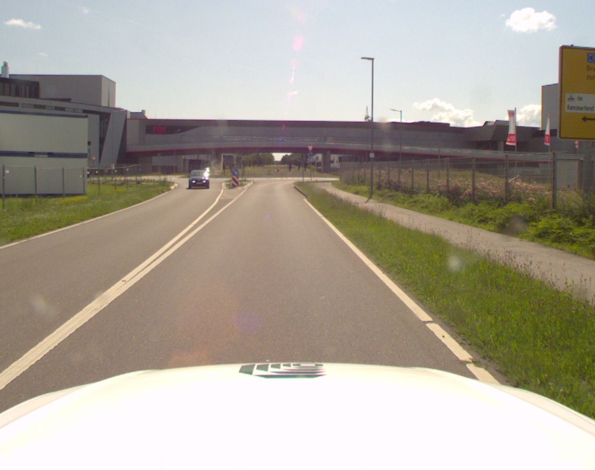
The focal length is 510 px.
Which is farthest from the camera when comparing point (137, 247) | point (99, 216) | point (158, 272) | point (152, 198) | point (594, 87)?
point (152, 198)

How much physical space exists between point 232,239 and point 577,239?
7146 millimetres

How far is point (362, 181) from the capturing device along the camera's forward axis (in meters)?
38.4

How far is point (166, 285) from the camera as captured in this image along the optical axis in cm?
678

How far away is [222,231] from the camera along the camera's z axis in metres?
12.6

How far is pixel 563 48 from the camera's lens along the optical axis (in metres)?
12.5

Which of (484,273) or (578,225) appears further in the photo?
(578,225)

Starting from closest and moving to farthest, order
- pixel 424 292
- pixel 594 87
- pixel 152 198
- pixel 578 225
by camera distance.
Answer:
pixel 424 292 < pixel 578 225 < pixel 594 87 < pixel 152 198

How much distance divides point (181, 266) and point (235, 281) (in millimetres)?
1460

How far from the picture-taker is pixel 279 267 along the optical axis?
7964mm

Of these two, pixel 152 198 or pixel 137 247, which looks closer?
pixel 137 247

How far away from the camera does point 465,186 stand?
1903 centimetres

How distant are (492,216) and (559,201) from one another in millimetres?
1556

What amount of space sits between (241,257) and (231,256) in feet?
0.65

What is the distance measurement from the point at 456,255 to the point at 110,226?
31.8 feet

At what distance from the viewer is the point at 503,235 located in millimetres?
12381

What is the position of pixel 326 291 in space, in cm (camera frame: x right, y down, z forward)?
(34, 66, 643)

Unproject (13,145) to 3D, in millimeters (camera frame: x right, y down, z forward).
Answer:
(-18810, -5822, 32653)

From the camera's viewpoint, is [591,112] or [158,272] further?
[591,112]

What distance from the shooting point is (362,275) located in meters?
7.36

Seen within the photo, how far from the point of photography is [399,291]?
6448 mm

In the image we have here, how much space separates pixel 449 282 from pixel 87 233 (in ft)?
30.2

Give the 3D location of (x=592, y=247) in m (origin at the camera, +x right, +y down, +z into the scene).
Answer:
(5.45, 0.18, 9.95)
